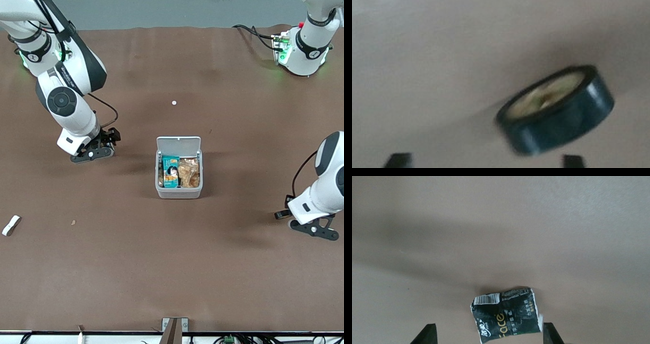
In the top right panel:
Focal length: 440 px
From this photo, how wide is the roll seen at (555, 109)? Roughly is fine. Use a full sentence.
The roll seen at (555, 109) measures 5 centimetres across.
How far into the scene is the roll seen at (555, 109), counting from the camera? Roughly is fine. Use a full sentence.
From where the picture was taken, the roll seen at (555, 109) is about 19 centimetres away.
